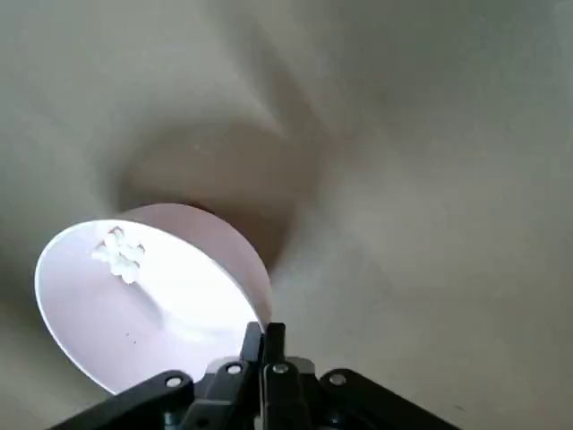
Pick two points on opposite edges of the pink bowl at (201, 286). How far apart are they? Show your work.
Real span ~ 10.8 cm
Opposite edges: (47, 325), (264, 268)
Span in pixels = sqrt((264 - 47)**2 + (325 - 268)**2) = 224 px
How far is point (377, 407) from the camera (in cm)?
8.9
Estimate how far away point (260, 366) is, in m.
0.116
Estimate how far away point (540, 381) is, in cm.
24.3
